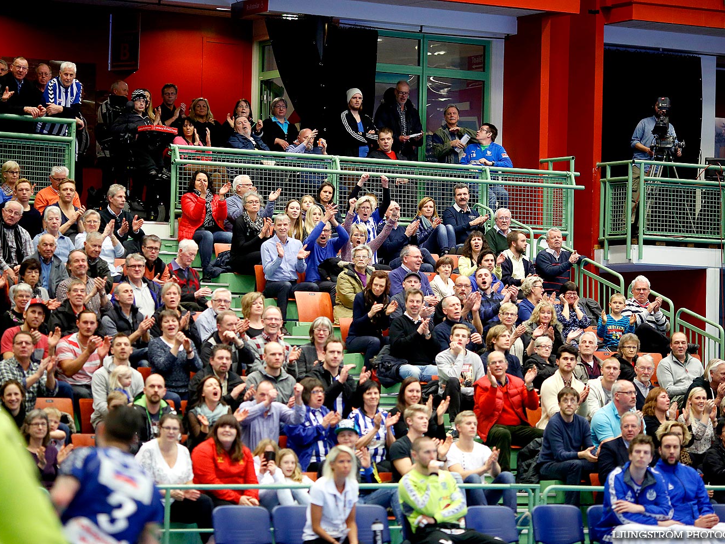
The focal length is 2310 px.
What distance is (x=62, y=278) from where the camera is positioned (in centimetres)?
2010

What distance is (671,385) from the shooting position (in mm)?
22057

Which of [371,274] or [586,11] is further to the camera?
[586,11]

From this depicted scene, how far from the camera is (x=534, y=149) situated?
31996mm

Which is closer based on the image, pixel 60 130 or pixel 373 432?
pixel 373 432

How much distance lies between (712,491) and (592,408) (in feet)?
5.48

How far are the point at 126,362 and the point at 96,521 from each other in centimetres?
1038

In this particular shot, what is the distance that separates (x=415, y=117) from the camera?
30.2m

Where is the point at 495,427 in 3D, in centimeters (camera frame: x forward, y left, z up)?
(1879, -109, -126)

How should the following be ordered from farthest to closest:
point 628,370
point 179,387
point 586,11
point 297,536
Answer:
point 586,11 → point 628,370 → point 179,387 → point 297,536

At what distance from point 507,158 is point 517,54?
3.36 metres

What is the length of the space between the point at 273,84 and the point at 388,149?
3217 mm

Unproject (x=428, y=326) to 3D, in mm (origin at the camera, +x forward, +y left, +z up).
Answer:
(20124, -579, -472)

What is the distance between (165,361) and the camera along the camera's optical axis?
17.9 metres

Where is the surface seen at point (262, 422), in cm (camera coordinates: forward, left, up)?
(1722, 74, -112)

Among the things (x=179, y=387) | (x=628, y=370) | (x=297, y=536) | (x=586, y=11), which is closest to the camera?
(x=297, y=536)

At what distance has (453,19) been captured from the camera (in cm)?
3222

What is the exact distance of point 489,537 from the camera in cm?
1500

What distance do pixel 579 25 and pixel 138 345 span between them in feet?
48.4

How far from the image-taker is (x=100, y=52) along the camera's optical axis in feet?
101

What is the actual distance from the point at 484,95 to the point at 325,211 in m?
9.14

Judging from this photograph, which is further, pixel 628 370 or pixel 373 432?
pixel 628 370

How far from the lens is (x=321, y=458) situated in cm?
1747
